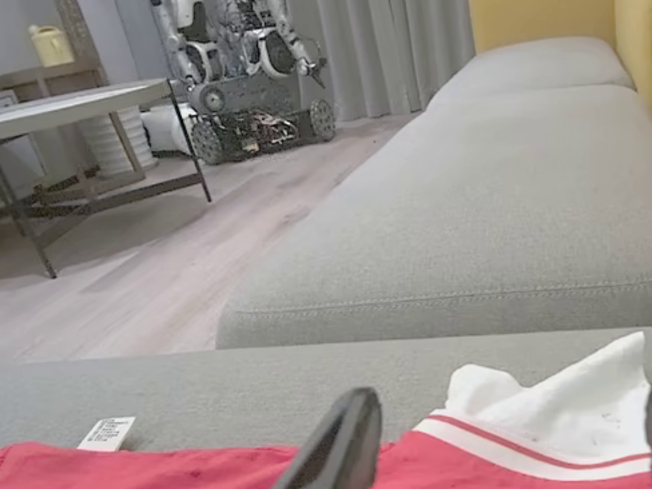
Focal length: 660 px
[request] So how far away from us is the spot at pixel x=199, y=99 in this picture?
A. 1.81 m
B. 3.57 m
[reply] B. 3.57 m
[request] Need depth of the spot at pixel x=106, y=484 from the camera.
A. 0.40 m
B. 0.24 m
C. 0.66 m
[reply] A. 0.40 m
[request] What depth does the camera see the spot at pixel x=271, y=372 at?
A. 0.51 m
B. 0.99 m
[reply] A. 0.51 m
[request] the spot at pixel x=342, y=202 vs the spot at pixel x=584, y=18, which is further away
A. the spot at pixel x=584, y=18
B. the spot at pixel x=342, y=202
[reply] A. the spot at pixel x=584, y=18
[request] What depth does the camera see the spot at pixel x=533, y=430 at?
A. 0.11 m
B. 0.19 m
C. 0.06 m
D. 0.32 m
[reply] D. 0.32 m
